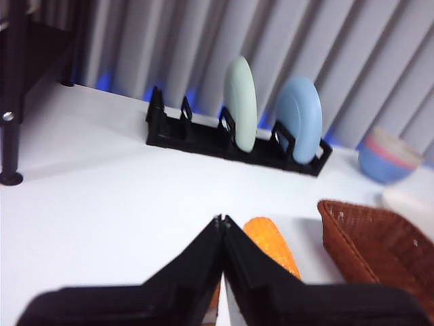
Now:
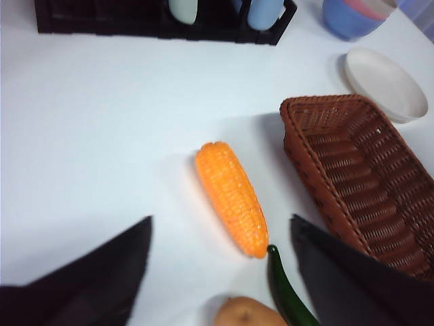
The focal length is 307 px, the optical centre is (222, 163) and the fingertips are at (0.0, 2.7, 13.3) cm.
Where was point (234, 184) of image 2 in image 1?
[274, 245]
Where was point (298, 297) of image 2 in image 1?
out of view
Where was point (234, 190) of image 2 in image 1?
[273, 249]
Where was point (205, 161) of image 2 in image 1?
[251, 227]
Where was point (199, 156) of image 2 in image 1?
[246, 224]
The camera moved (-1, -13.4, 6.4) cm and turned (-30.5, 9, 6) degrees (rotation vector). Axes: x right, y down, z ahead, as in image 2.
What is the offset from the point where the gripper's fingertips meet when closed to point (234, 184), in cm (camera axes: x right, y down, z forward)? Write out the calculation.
Same point in image 1: (274, 245)
Lens distortion: small
With the camera's turn undone = (274, 245) rotated by (30.5, -9, -6) degrees = (224, 74)
Disparity in y = 74 - 184 = -110 px
Pixels from centre = 74 - 163 = -89 px
Depth = (focal length * move down - pixels from centre * move ahead) / disparity = (307 * (-13.4) - (-89) * 6.4) / (-110) = (-4113.8 - (-569.6)) / (-110) = -3544.2 / (-110) = 32.2 cm
Right of the camera = (x - centre x) * depth / focal length = (234 - 222) * 32.2 / 307 = 1.3 cm
Down from the camera = (y - centre y) * depth / focal length = (184 - 163) * 32.2 / 307 = 2.2 cm
From the fingertips = (right, down, depth) - fingertips = (1.3, 2.2, 32.2) - (0.0, 2.7, 13.3) = (1.3, -0.5, 18.9) cm
Is that point where the fingertips would close? no
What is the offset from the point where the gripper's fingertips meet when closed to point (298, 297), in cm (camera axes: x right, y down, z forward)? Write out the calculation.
Same point in image 1: out of view, so can't triangulate
Depth by eye: about 30.5 cm
Right of the camera = (x - centre x) * depth / focal length = (298 - 222) * 30.5 / 307 = 7.6 cm
Down from the camera = (y - centre y) * depth / focal length = (297 - 163) * 30.5 / 307 = 13.3 cm
From the fingertips = (right, down, depth) - fingertips = (7.6, 13.3, 30.5) - (0.0, 2.7, 13.3) = (7.6, 10.6, 17.2) cm
Is that point where the fingertips would close? no
